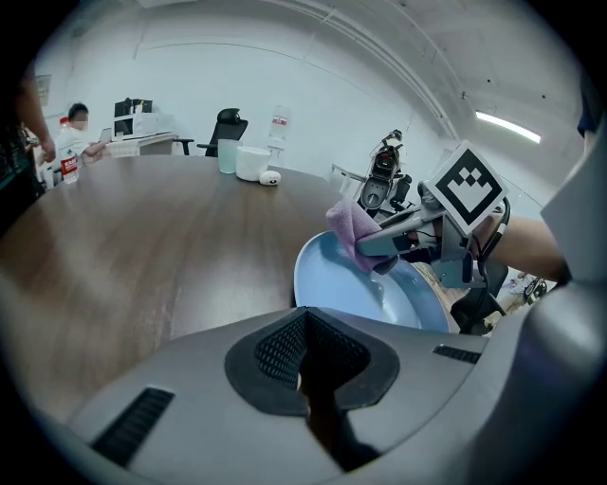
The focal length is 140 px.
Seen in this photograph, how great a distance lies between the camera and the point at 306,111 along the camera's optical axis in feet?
6.30

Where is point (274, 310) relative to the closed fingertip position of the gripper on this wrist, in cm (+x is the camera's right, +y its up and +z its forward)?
(-3.8, -2.1, 3.0)

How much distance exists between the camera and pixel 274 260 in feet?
0.64

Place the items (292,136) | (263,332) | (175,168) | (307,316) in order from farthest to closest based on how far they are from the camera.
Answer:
(292,136) > (175,168) > (307,316) > (263,332)

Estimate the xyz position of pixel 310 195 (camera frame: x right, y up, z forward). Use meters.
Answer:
(0.025, 0.142, 0.451)

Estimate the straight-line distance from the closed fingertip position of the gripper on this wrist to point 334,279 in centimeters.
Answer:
8.3

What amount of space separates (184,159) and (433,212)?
742mm

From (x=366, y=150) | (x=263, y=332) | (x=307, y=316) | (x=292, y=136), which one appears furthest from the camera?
(x=366, y=150)

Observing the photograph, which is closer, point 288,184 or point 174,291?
point 174,291

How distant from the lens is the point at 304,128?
81.88 inches

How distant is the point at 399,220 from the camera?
0.648ft

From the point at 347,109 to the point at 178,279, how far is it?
3250mm

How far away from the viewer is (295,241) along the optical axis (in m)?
0.24

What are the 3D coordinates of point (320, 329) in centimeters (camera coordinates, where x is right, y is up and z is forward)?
(1.2, -6.1, 8.8)

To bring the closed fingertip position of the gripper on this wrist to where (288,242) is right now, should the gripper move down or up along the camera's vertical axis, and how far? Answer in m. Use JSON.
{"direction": "up", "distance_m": 0.048}

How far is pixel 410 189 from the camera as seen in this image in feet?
11.75

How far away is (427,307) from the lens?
17.1 centimetres

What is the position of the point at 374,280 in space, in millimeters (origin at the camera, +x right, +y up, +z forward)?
(113, -66, 210)

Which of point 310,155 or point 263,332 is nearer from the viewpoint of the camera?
point 263,332

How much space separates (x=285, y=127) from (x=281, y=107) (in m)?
0.34

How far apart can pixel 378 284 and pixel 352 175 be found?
2351mm

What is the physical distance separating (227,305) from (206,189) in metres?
0.29

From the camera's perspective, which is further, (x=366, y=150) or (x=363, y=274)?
(x=366, y=150)

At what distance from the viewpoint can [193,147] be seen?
68.12 inches

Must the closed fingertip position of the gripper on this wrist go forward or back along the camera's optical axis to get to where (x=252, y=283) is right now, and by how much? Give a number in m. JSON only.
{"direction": "forward", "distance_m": 0.047}

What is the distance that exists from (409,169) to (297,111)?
3.27m

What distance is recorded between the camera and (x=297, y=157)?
91.75 inches
